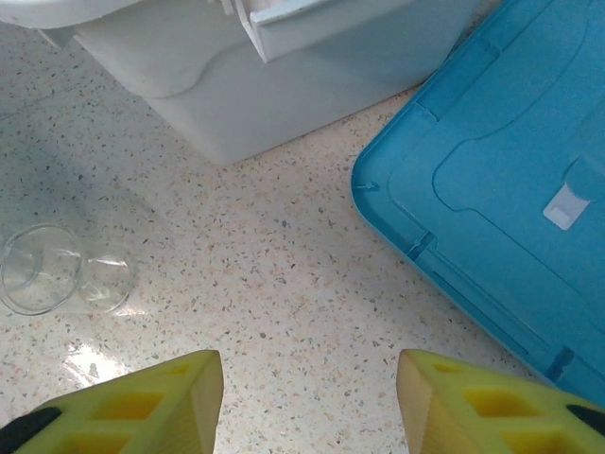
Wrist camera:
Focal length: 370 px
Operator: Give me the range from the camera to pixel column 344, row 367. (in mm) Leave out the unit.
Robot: 228
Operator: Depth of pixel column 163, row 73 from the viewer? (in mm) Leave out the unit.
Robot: 146
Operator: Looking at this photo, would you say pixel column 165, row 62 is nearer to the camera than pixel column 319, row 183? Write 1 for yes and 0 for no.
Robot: 1
